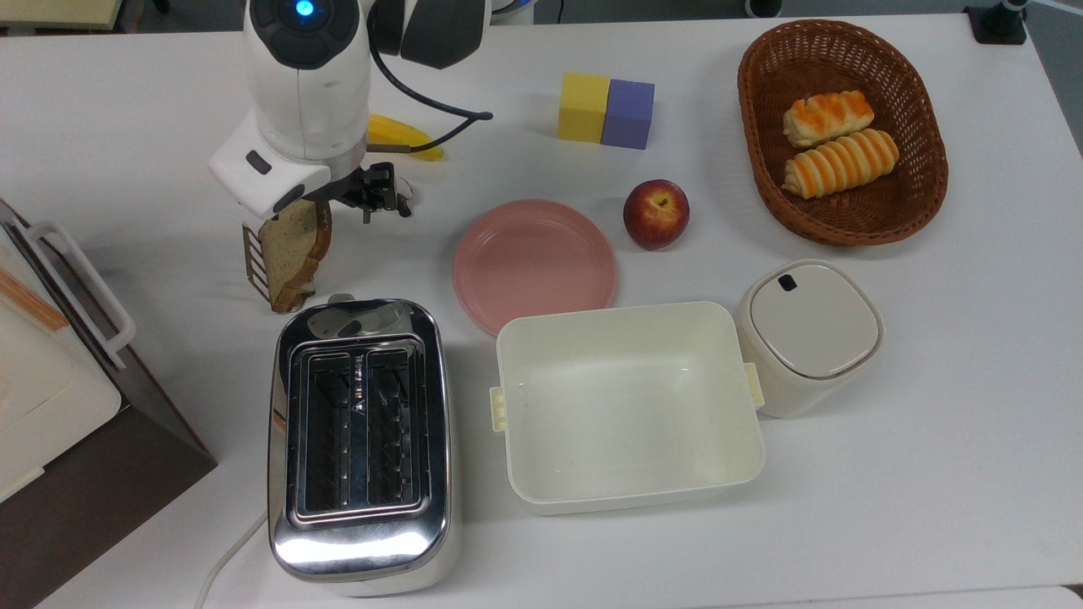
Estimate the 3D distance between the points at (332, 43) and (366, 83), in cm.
5.6
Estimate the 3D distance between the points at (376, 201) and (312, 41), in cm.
29.9
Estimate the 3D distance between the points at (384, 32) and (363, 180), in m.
0.19
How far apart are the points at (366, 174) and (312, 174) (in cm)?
12.6
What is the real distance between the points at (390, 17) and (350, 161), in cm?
12.5
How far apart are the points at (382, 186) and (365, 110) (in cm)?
13.6
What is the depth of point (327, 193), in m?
0.68
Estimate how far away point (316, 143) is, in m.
0.58
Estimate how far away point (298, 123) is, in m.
0.54
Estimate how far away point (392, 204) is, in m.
0.77
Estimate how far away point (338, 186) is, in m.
0.67
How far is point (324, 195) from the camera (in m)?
0.68
